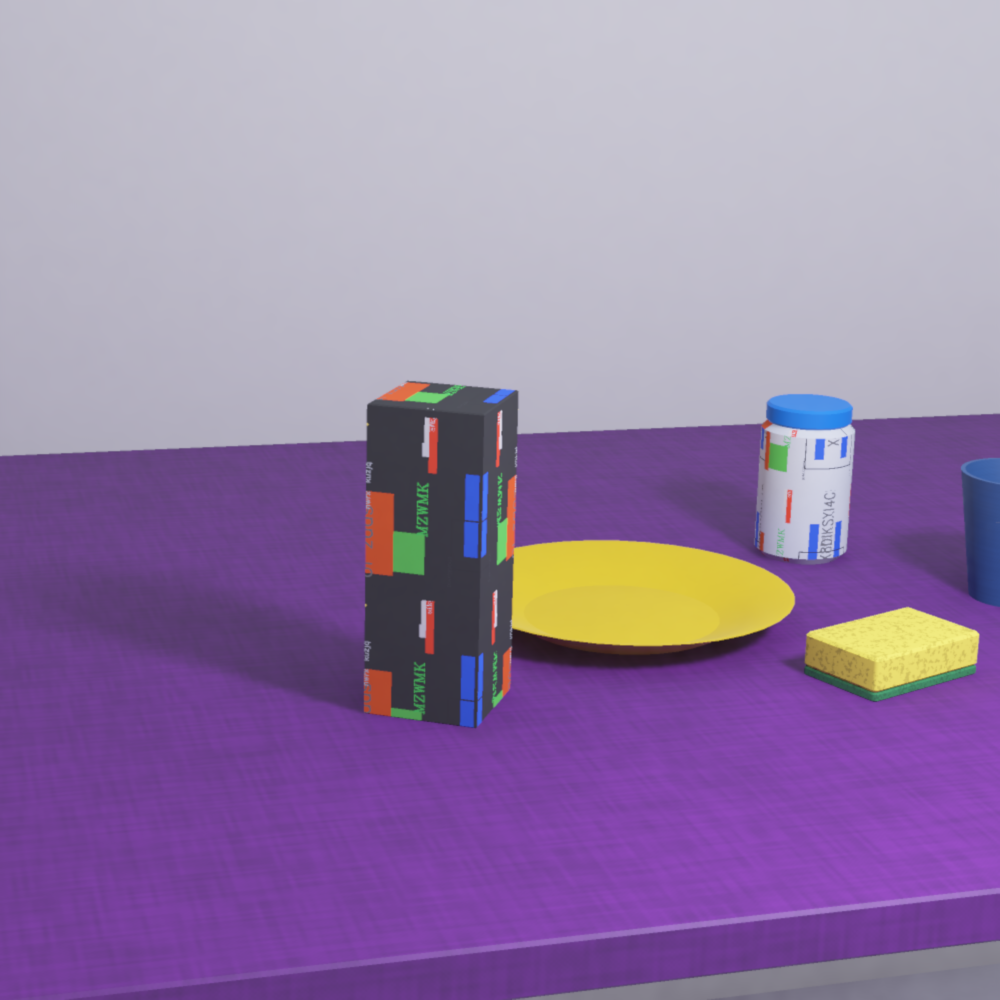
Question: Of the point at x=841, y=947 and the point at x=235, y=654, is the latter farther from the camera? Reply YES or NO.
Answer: YES.

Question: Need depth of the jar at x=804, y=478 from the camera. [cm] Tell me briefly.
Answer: 157 cm or so.

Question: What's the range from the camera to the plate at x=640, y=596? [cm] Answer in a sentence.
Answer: It's 149 cm away.

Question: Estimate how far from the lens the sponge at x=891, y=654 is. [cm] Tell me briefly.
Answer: 131 cm or so.

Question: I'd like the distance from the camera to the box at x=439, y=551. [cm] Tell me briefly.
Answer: Close to 123 cm.

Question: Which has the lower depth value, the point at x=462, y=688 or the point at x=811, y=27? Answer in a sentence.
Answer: The point at x=462, y=688 is the nearer one.

